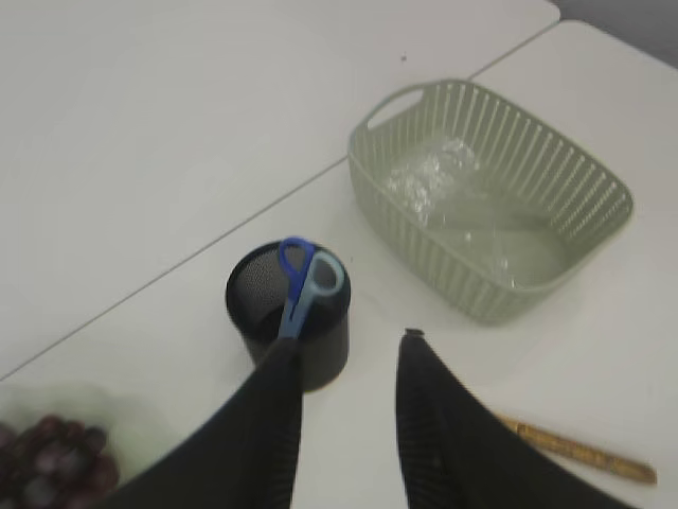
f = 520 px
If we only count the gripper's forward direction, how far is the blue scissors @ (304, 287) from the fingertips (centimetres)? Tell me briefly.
Roughly 21.5 cm.
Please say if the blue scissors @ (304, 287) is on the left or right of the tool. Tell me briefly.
Hmm, left.
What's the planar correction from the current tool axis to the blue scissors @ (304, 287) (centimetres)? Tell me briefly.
You'd move 2.7 cm left and 8.5 cm down.
